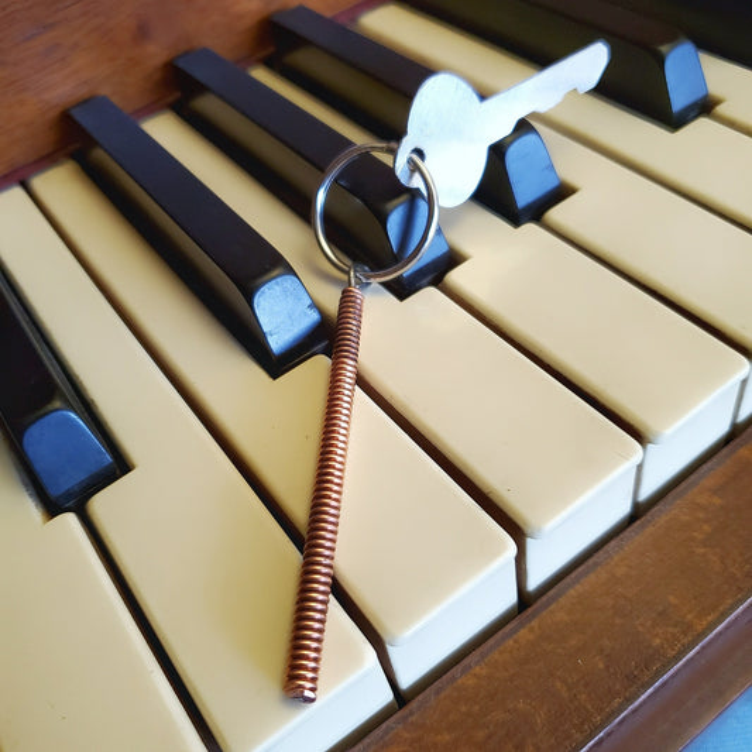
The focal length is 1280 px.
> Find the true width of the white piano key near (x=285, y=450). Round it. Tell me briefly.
About 1 in across.
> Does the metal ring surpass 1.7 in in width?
No
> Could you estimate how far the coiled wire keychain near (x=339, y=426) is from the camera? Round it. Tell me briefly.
Looks like 9 in.
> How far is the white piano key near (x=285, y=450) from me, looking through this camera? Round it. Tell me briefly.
Looks like 9 in.
